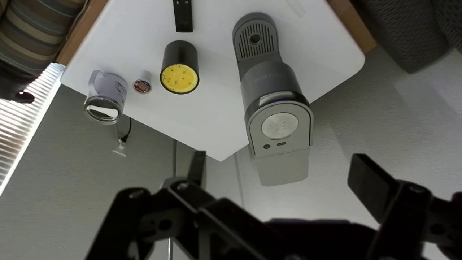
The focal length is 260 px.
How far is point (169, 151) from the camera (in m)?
1.423
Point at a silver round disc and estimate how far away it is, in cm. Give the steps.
Location: (279, 125)
Edge pixels: (261, 125), (297, 125)
Size in pixels = 297 - 261 = 36 px
Real size: about 6.1 cm
Depth = focal length * real size / size in pixels = 260 * 6.1 / 36 = 44.1 cm
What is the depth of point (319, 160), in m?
0.954
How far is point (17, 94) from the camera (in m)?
1.014
